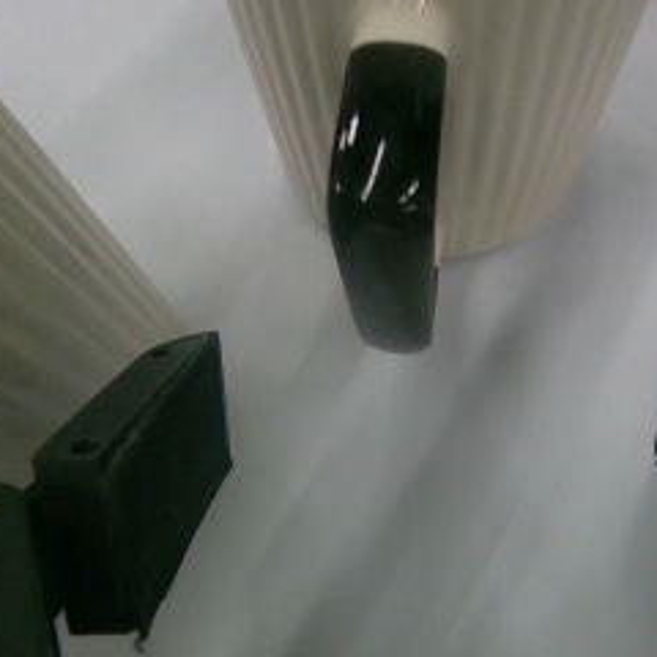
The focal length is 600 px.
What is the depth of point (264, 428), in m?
0.14
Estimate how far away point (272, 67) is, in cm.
11.6
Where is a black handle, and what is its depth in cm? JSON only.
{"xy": [384, 162], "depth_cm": 7.9}
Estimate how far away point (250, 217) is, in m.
0.17
